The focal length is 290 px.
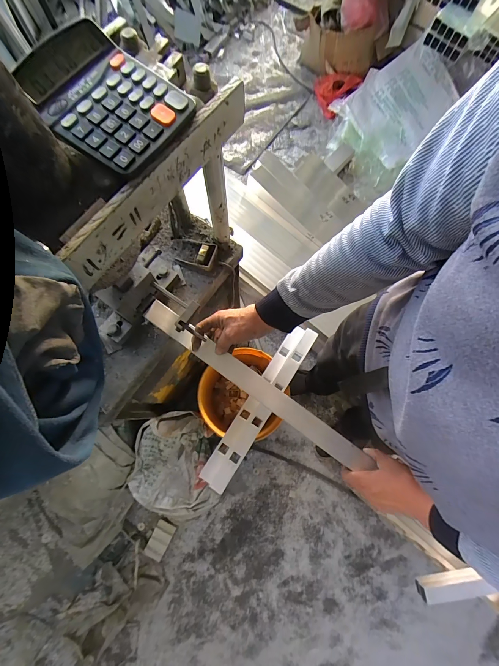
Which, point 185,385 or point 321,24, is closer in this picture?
point 185,385

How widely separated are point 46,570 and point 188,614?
0.513m

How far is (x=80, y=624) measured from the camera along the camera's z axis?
0.981 meters

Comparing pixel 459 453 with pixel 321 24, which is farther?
pixel 321 24

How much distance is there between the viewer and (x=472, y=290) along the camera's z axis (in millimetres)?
193

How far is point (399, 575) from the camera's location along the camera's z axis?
41.81 inches

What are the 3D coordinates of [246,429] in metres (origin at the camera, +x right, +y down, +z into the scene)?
(-0.008, 0.276, 0.824)

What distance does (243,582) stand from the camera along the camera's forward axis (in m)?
1.060

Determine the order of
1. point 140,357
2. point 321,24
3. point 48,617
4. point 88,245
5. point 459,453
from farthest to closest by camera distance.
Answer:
point 321,24 > point 48,617 > point 140,357 > point 88,245 > point 459,453

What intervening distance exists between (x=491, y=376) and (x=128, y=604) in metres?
1.367

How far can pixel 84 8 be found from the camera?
5.281 ft

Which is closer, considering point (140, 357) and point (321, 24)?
point (140, 357)

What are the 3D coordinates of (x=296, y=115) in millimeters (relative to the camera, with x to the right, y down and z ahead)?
(269, -1254, 1666)

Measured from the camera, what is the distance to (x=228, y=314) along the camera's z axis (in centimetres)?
50.3

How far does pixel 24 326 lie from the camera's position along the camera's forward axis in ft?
0.709

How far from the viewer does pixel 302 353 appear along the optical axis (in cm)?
88.7

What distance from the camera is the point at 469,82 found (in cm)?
150.1

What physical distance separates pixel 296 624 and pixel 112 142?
145.7 centimetres

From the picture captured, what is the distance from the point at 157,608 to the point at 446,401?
51.99 inches

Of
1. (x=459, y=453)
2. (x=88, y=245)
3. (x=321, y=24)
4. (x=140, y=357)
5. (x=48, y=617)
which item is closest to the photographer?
(x=459, y=453)

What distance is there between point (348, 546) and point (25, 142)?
4.621 feet

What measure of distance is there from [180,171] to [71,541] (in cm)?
117.8

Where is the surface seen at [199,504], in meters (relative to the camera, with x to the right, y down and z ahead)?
(-0.156, 0.535, 0.897)
